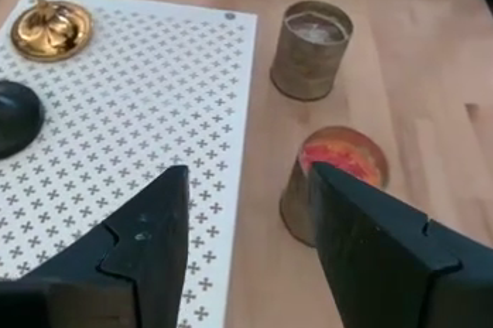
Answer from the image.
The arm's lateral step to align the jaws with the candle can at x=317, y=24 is 11.5 centimetres right.
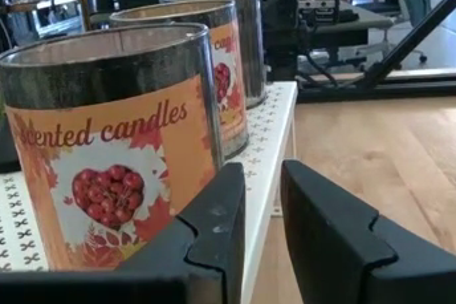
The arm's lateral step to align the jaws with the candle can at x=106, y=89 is 4.1 centimetres left.
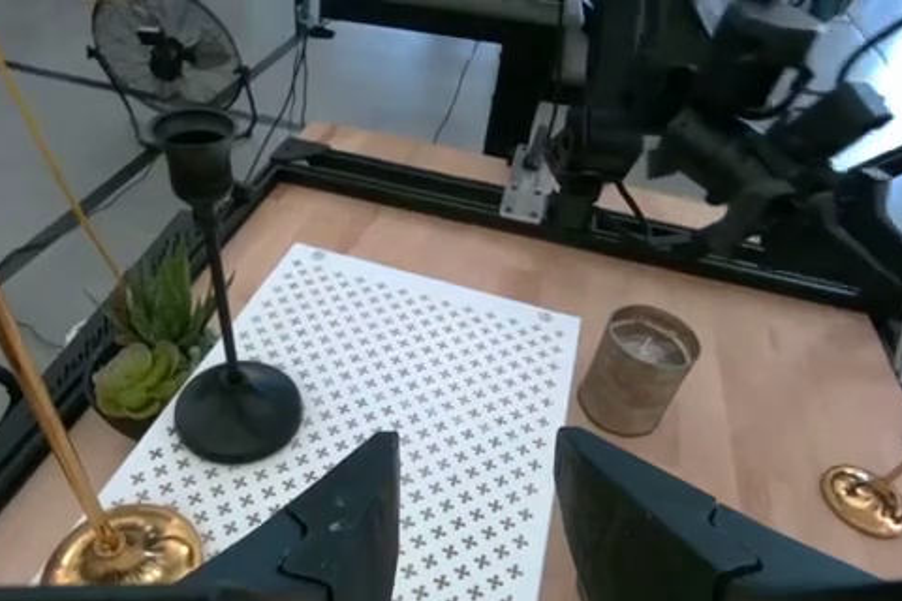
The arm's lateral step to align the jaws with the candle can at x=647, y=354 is 17.9 centimetres right.
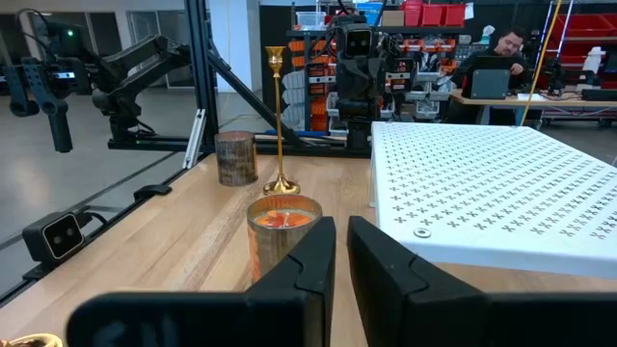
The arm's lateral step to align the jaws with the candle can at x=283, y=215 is 3.5 centimetres left.
